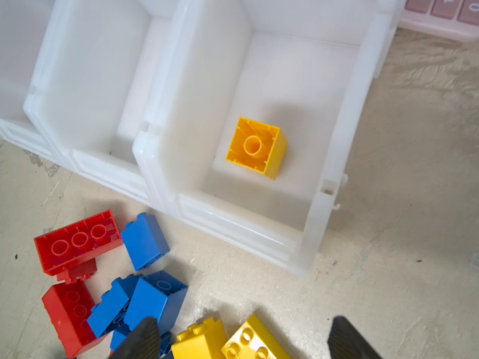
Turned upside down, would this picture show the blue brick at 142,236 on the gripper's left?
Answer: No.
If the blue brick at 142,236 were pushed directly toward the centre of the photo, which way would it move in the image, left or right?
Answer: Right.
